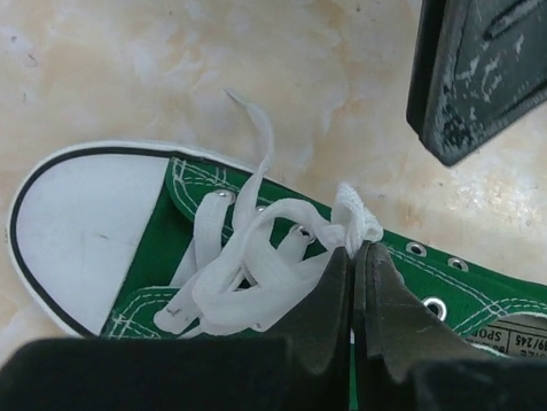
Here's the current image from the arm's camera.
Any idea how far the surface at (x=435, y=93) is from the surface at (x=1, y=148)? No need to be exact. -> Approx. 8 inches.
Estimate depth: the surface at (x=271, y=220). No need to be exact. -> Approx. 7 inches.
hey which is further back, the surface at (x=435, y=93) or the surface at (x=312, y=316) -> The surface at (x=435, y=93).
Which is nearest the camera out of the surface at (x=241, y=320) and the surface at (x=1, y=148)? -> The surface at (x=241, y=320).
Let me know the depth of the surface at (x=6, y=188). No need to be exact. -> Approx. 9 inches.
